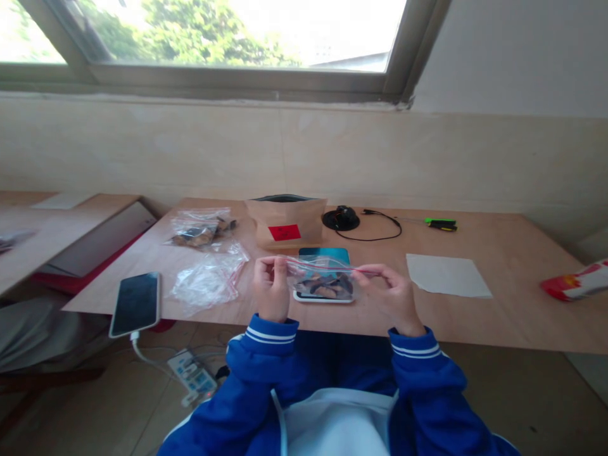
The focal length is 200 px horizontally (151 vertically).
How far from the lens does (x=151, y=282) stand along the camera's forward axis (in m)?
0.47

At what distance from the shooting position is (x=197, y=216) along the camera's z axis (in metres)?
0.61

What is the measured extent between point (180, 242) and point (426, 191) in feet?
2.49

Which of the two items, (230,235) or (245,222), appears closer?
(230,235)

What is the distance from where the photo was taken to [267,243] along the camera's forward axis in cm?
52.9

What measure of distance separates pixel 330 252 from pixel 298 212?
177 mm

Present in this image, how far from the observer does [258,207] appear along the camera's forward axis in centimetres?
42.3

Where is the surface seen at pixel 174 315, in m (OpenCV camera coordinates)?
(-0.259, 0.235, 0.420)

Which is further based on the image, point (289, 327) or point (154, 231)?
point (154, 231)

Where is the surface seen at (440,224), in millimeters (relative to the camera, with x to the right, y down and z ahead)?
(438, -15, 625)

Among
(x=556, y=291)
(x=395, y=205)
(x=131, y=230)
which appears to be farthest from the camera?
(x=131, y=230)

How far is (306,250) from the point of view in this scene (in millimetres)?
534

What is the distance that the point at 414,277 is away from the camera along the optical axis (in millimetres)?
487

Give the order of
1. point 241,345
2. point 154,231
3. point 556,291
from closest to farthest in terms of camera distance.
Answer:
point 241,345 → point 556,291 → point 154,231

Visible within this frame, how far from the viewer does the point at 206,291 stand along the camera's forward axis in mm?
468

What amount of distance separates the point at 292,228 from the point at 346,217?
241mm

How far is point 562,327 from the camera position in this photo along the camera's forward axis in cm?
38.1

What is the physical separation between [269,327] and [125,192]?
895 mm

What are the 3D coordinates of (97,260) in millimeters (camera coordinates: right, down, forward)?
(-670, 140, 688)

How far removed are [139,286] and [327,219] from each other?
1.736 ft

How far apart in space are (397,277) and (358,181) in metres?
0.45

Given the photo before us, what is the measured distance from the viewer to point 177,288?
45.2 centimetres

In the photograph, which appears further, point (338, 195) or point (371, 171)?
point (338, 195)
